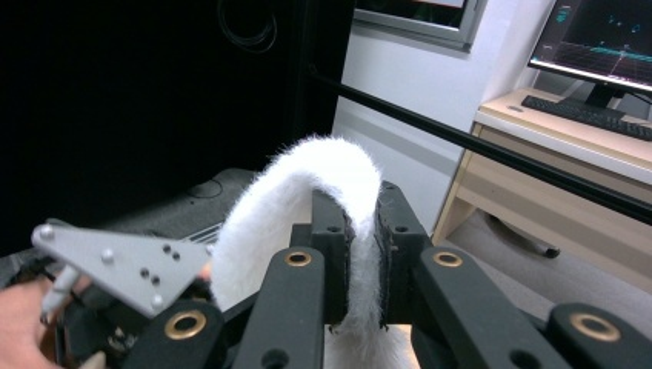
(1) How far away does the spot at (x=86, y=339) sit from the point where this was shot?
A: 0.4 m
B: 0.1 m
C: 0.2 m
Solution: C
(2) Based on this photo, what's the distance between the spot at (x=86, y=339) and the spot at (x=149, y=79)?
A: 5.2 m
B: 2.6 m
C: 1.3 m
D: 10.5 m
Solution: C
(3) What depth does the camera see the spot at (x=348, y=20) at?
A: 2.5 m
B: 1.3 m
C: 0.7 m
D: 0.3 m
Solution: B
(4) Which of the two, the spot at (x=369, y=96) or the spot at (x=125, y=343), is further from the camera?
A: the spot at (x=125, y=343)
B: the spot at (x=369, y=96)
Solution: B
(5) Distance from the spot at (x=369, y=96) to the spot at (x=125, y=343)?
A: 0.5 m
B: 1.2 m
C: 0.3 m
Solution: B
